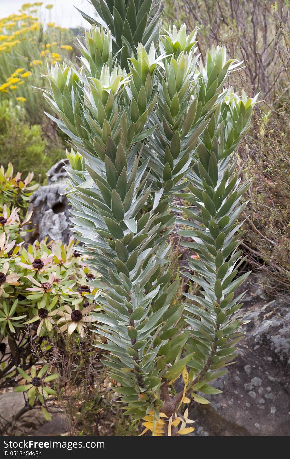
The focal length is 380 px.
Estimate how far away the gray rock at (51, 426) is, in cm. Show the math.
Edges: (34, 431), (67, 431)
Physical size ≈ 22.4 cm
Size in pixels = 67 − 34 = 33 px
Depth = focal length × physical size / size in pixels = 380 × 22.4 / 33 = 257.9 cm
